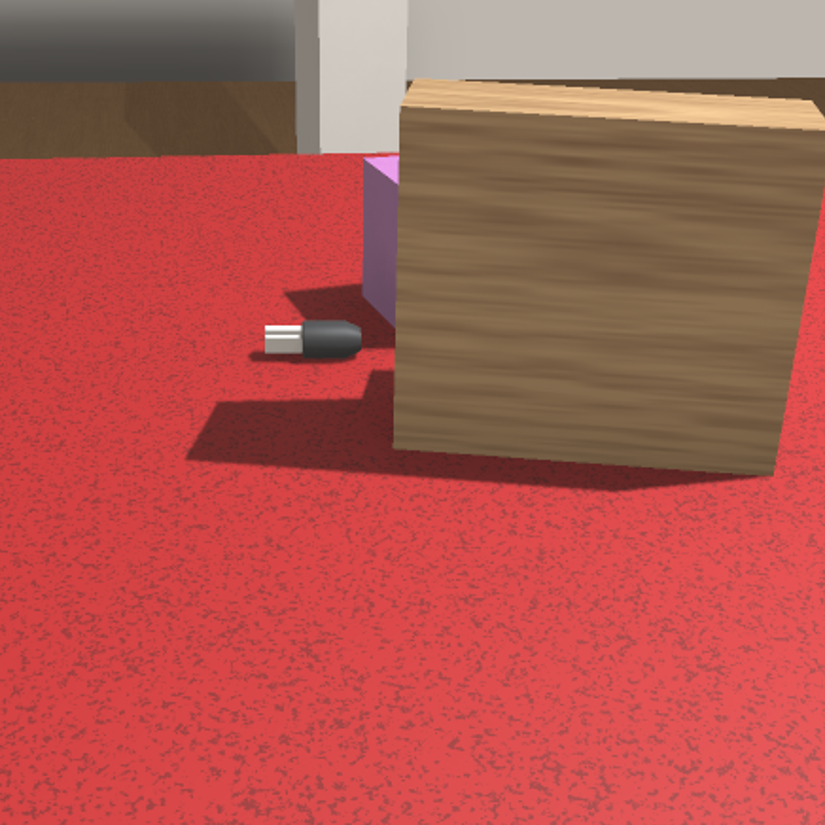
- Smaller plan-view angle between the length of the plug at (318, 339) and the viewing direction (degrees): 84
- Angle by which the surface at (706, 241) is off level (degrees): 90
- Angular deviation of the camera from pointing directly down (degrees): 64
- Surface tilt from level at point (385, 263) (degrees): 90
